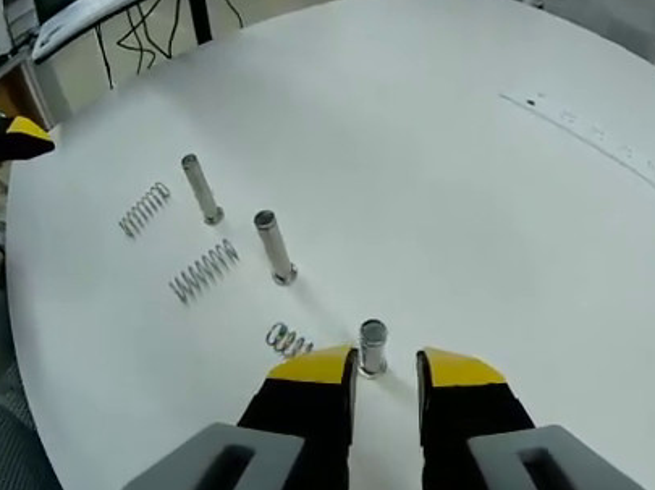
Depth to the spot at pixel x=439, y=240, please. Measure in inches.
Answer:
About 9.2 inches
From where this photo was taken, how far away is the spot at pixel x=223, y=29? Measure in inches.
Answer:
About 102.8 inches
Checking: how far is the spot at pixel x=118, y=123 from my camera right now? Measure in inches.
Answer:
About 14.4 inches
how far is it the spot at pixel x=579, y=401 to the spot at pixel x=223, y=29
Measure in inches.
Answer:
About 133.7 inches
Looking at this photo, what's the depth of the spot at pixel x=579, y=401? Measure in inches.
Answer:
About 6.0 inches
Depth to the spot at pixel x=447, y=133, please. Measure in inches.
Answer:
About 12.0 inches
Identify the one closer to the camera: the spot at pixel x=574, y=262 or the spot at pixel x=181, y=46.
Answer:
The spot at pixel x=574, y=262
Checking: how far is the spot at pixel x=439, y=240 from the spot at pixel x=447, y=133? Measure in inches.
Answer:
About 5.2 inches
